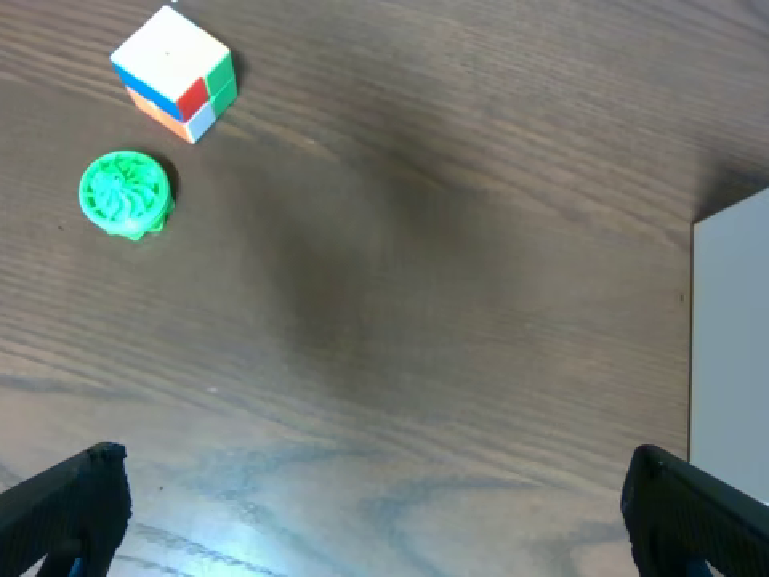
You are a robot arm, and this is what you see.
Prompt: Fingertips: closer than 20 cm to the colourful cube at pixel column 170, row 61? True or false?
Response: false

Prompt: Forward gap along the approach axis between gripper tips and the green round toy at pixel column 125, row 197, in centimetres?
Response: The green round toy at pixel column 125, row 197 lies ahead of the gripper tips, along the gripper axis, by 23.3 cm.

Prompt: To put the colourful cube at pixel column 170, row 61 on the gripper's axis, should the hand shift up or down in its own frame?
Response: In the gripper's own frame, the vertical direction toward the colourful cube at pixel column 170, row 61 is up.

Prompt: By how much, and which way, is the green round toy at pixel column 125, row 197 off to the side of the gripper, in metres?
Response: Centering the tool tip on the green round toy at pixel column 125, row 197 calls for a sideways translation of 0.146 m left.

